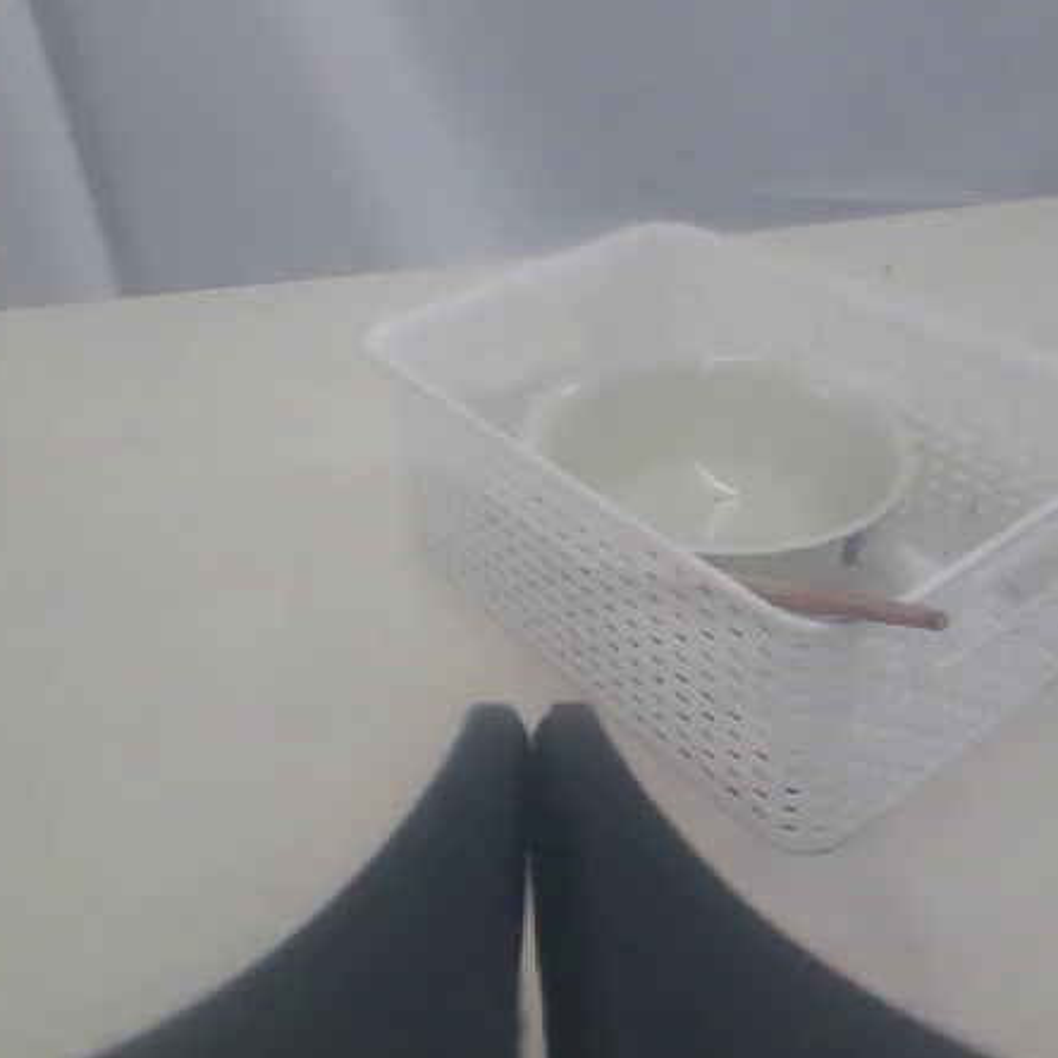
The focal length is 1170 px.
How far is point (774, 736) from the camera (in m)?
0.298
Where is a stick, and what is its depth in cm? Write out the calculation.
Location: (851, 605)
Edge pixels: (756, 593), (947, 623)
Size in pixels = sqrt((947 - 756)^2 + (623 - 593)^2) = 193 px
Actual size ≈ 4.4 cm
Distance = focal length * actual size / size in pixels = 1170 * 4.4 / 193 = 26.7 cm
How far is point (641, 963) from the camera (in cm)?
6.9
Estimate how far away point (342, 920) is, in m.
0.075
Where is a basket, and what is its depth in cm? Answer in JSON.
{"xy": [614, 624], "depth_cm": 33.5}
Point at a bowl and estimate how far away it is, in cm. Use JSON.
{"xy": [708, 457], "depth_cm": 47.2}
